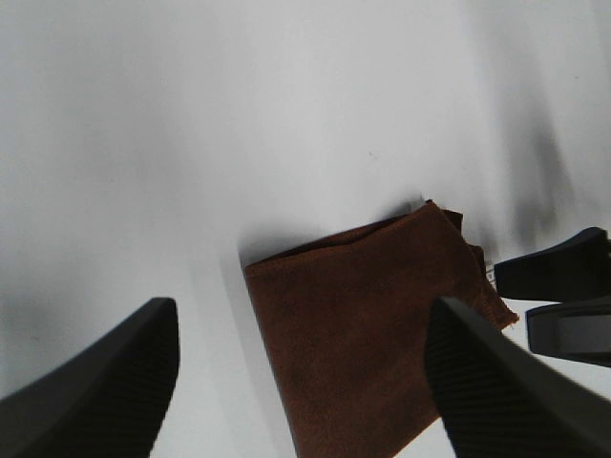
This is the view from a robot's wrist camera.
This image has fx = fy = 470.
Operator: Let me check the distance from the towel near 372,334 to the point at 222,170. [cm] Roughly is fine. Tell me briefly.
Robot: Best guess: 14 centimeters.
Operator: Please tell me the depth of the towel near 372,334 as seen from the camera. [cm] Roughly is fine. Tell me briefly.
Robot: Roughly 30 centimeters from the viewpoint.
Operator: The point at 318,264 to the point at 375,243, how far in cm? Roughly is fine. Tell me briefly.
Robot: Close to 4 centimeters.
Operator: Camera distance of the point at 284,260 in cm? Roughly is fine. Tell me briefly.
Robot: I'd estimate 28 centimeters.
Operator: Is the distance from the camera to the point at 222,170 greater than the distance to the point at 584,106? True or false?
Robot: false
